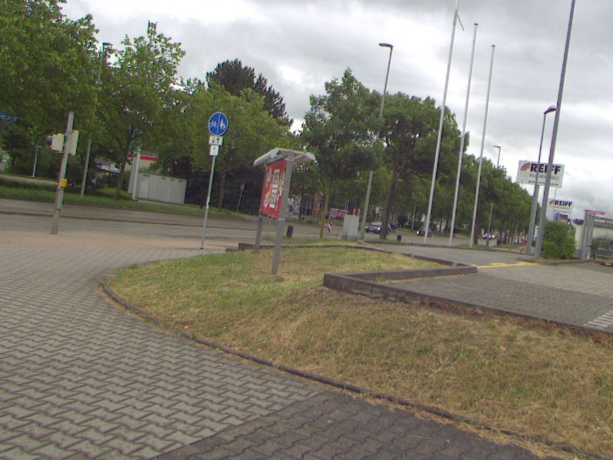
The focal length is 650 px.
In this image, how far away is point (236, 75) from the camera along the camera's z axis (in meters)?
74.5

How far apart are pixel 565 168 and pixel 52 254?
3617 centimetres

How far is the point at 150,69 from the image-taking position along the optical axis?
46.3 metres

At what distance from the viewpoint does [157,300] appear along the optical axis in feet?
25.9

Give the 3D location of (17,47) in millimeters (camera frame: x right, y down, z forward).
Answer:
(-13833, -8440, 32034)

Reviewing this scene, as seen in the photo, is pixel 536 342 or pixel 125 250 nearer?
pixel 536 342

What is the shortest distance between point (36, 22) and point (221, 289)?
107 feet

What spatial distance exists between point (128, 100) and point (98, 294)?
39040mm

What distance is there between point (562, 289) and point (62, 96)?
3061 centimetres

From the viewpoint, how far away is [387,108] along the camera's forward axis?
3655 centimetres

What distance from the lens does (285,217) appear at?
867 centimetres

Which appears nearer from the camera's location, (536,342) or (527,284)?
(536,342)

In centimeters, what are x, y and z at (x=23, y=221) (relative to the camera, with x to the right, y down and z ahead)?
(-941, -30, 2237)

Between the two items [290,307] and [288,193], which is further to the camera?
[288,193]

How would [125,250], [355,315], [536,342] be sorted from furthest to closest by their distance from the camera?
1. [125,250]
2. [355,315]
3. [536,342]

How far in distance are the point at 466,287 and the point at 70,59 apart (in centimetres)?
3061

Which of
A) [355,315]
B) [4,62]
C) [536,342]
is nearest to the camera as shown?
[536,342]

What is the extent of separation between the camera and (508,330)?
567cm

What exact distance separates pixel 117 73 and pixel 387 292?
45482 mm

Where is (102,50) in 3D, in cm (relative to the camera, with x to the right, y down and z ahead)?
(-1353, -1150, 4400)

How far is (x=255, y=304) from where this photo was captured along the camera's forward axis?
7.08 metres

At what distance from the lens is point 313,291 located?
6966mm

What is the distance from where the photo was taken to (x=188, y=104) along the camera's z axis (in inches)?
1895
